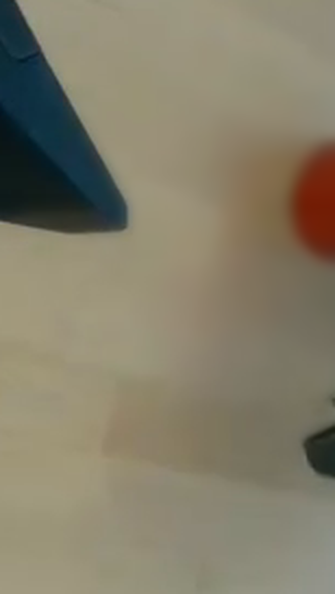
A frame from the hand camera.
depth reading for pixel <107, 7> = 13.1 inches
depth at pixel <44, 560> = 14.4 inches
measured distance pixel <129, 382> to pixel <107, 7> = 6.9 inches
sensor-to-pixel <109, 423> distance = 14.4 inches
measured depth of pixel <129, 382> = 14.4 inches
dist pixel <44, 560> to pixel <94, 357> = 4.4 inches
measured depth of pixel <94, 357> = 14.1 inches
